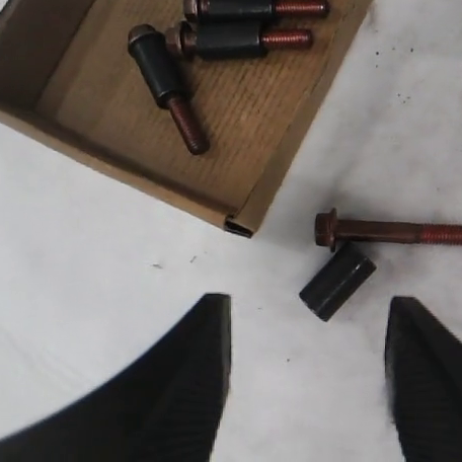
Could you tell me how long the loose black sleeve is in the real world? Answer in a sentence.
The real-world length of the loose black sleeve comes to approximately 0.034 m.
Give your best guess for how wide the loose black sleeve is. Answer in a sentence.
Measured across, the loose black sleeve comes to 0.017 m.
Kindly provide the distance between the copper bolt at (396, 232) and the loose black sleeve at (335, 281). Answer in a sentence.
The segment joining the copper bolt and the loose black sleeve has a length of 0.035 m.
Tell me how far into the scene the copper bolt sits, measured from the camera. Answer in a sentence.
The camera sees the copper bolt at a depth of 0.226 m.
